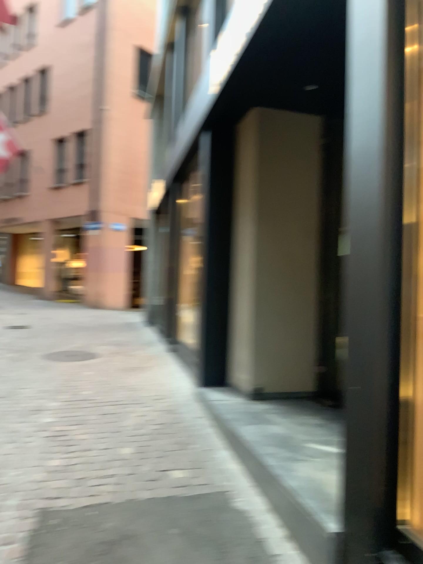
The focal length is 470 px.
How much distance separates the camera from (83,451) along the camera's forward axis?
3.16 m

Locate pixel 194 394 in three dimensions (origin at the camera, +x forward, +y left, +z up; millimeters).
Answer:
(4566, 162, -1143)

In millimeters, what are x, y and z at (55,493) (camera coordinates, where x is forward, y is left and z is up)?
(2588, 850, -1190)

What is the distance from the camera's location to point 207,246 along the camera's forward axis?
469 cm

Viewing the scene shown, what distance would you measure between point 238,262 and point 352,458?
8.84ft

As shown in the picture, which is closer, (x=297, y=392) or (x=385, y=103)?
(x=385, y=103)

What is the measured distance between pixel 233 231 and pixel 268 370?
4.56 feet

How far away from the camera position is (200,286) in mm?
4734

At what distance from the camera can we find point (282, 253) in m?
4.28

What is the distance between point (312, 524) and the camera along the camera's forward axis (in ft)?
6.56

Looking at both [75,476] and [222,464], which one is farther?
[222,464]

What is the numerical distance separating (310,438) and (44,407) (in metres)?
2.31

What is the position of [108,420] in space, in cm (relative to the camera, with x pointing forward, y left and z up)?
(377, 82, -115)

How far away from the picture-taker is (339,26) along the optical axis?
290 cm

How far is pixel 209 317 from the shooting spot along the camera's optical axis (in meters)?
4.65

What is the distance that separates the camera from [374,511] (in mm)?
1646

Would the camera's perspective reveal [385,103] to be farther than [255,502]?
No

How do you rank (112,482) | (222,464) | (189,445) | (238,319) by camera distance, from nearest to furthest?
(112,482), (222,464), (189,445), (238,319)

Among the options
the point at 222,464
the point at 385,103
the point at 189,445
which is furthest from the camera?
the point at 189,445

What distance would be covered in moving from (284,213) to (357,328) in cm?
274

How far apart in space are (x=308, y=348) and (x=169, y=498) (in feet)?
6.94

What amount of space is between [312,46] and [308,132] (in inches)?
50.7

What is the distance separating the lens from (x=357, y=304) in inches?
66.1
